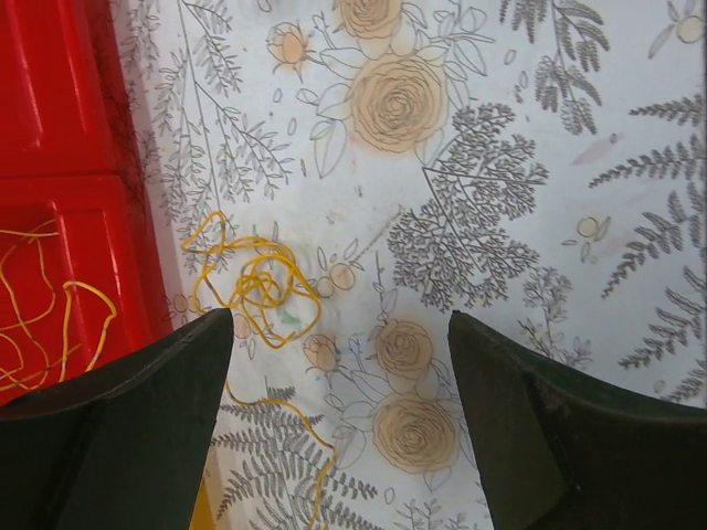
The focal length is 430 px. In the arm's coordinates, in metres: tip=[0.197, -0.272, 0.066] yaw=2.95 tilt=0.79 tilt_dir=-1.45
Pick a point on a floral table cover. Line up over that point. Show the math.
Floral table cover: pixel (489, 159)
Where the gripper would land: (374, 295)
Gap right in the picture ≈ 0.047 m
Gap up in the picture ≈ 0.058 m
Picture right, in the arm's axes = (cos(yaw), sin(yaw)) = (cos(2.95), sin(2.95)) = (-0.982, 0.190)
Picture up, in the arm's axes = (-sin(yaw), cos(yaw)) = (-0.190, -0.982)
Move = gap right * picture right + gap up * picture up = 0.047 * (-0.982, 0.190) + 0.058 * (-0.190, -0.982) = (-0.057, -0.048) m
Target = tip + move = (0.197, -0.272) + (-0.057, -0.048) = (0.140, -0.320) m
Length of the move = sqrt((-0.057)^2 + (-0.048)^2) = 0.075 m
Lined up before the move (within 0.02 m)? 0.075 >= 0.02, so no
